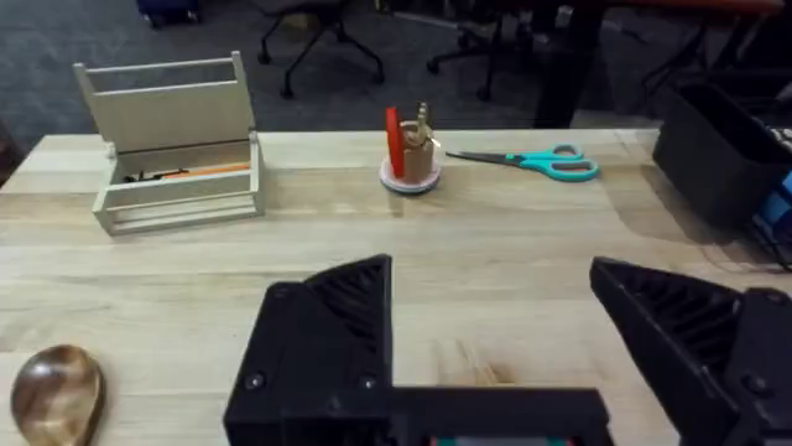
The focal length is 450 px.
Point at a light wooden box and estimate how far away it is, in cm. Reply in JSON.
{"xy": [175, 128], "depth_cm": 57.3}
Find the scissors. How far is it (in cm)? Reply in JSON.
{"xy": [559, 161], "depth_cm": 62.6}
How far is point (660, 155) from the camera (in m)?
0.577
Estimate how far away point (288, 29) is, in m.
2.932
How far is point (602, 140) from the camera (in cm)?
67.9
